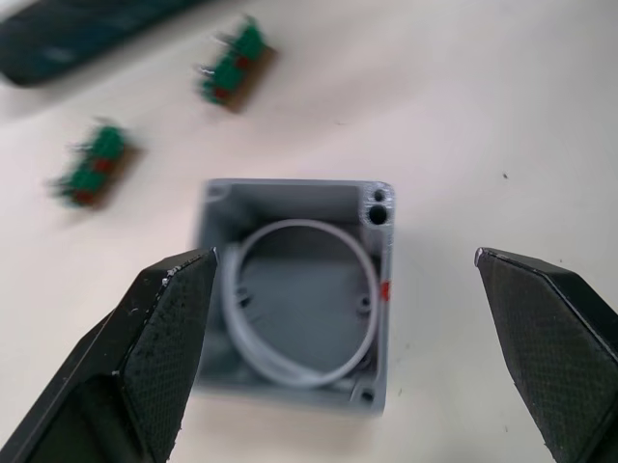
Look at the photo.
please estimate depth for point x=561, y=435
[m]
0.069

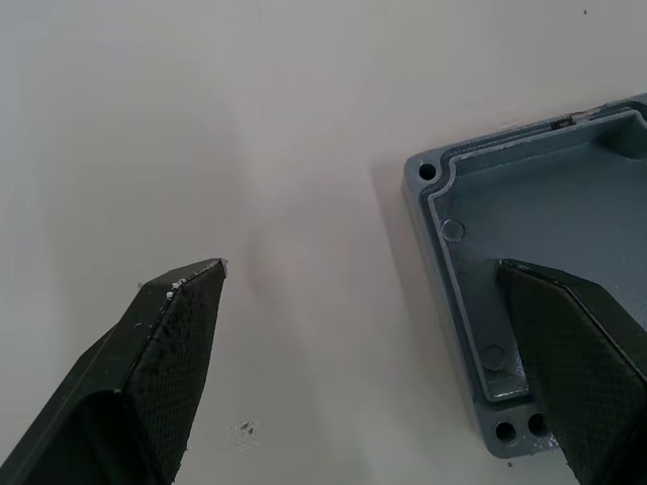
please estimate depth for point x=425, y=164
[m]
0.100

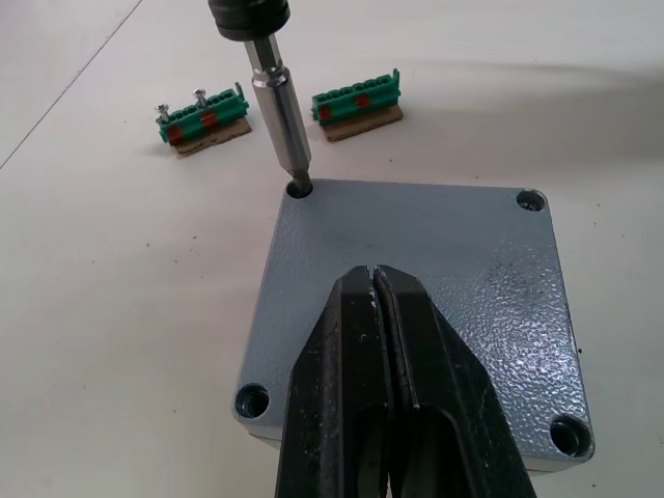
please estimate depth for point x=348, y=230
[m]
0.114

